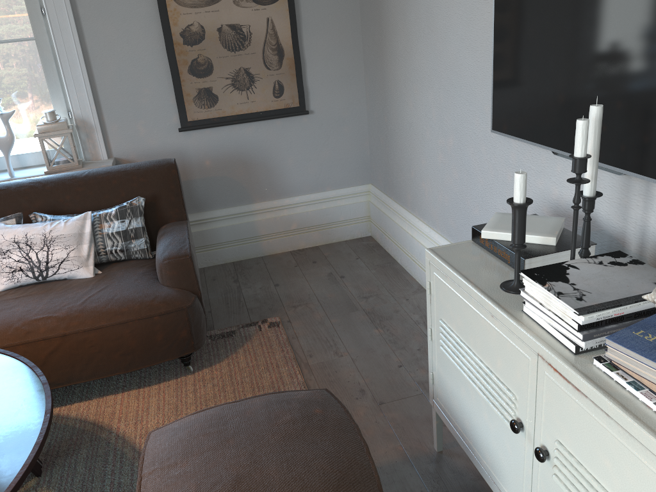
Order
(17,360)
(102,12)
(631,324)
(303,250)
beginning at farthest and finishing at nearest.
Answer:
(303,250) > (102,12) > (17,360) > (631,324)

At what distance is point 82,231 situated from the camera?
257cm

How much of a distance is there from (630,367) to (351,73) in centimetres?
284

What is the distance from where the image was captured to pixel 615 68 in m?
1.49

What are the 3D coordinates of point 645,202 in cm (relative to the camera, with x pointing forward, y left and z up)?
(152, -85, 11)

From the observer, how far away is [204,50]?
3.22 meters

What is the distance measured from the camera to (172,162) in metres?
2.88

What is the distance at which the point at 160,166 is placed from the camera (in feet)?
9.36

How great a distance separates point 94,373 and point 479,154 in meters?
1.81

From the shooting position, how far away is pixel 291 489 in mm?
1303

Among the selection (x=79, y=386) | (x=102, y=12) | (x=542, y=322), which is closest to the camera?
(x=542, y=322)

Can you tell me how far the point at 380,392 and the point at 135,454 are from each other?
3.14ft

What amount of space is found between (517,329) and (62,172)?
2687 millimetres

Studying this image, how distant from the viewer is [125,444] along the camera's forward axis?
213 cm

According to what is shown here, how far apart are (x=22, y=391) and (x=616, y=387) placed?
1.58 metres

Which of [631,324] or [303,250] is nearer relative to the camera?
[631,324]

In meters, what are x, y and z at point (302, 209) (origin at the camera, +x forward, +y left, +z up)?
(3.72, 0.17, 0.21)

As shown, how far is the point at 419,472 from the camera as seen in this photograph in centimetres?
189

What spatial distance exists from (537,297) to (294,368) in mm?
1451

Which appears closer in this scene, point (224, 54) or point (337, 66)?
point (224, 54)

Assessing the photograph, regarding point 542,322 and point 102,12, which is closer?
point 542,322

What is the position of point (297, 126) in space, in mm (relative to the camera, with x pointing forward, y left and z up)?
(3551, 190, 724)

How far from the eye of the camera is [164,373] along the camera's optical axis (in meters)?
2.55
